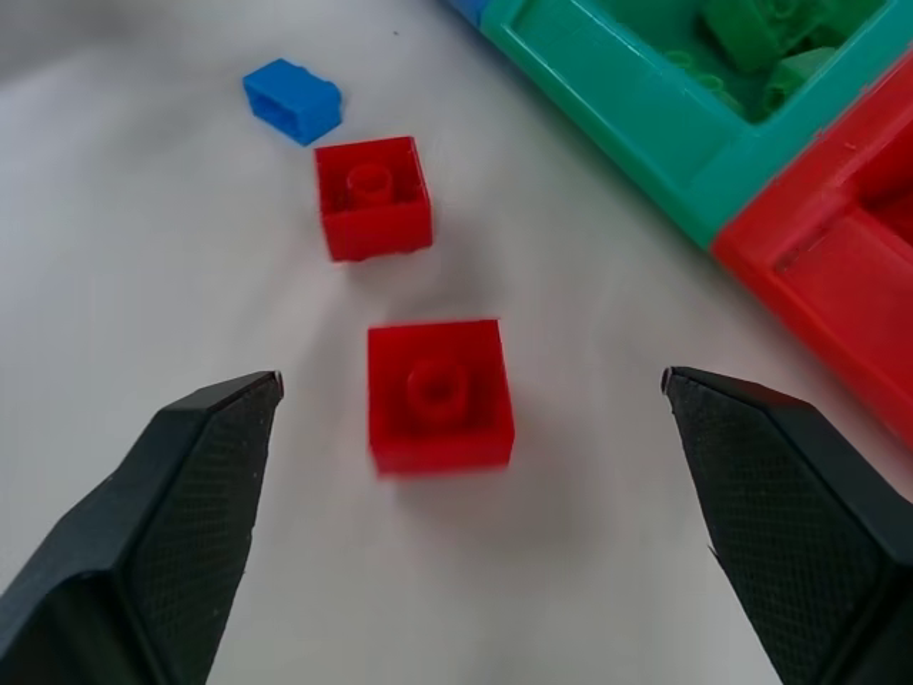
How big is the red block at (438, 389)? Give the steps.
Physical span ≈ 3.6 cm
Edges: (434, 325), (444, 471)
Span in the image = sqrt((444 - 434)^2 + (471 - 325)^2) = 146 px
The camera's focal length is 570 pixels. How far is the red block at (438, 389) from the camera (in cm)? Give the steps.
Distance = focal length * physical span / span in the image = 570 * 3.6 / 146 = 14.1 cm
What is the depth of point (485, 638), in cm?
12.7
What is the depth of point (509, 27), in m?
0.19
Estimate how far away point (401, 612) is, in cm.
13.0
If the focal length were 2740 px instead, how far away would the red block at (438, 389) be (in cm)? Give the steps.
Distance = focal length * physical span / span in the image = 2740 * 3.6 / 146 = 67.6 cm
